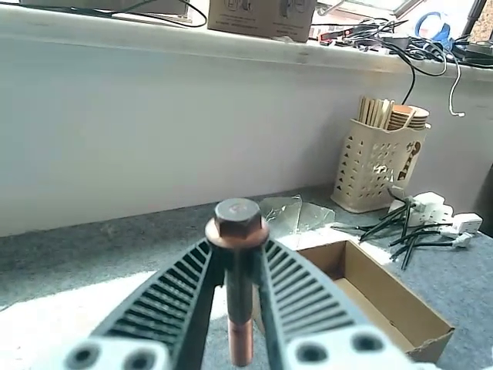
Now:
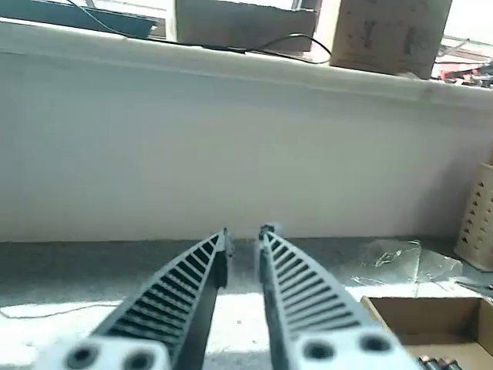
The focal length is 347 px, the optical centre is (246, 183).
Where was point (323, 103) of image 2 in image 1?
[206, 68]
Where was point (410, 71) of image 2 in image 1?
[286, 34]
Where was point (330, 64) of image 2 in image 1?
[208, 27]
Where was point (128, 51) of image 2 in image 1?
out of view
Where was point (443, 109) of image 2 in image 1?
[318, 71]
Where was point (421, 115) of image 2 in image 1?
[299, 77]
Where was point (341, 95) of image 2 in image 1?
[223, 59]
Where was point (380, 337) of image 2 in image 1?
on the gripper
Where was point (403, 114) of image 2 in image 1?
[283, 76]
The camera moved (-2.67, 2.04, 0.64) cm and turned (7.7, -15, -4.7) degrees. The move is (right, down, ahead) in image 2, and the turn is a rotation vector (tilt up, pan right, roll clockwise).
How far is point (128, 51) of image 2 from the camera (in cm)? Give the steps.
Same point in image 1: out of view, so can't triangulate
Depth by eye: about 39.8 cm
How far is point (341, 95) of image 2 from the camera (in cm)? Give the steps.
Same point in image 1: (223, 59)
Lens distortion: small
With the camera's turn undone = (223, 59) rotated by (-7.7, 15, 4.7) degrees = (322, 110)
Parallax in x = 322 - 341 = -19 px
Pixels from centre = 322 - 246 = 76 px
Depth = (focal length * move right - pixels from centre * move ahead) / parallax = (347 * (-2.67) - 76 * 0.64) / (-19) = (-926.49 - 48.64) / (-19) = -975.13 / (-19) = 51.3 cm
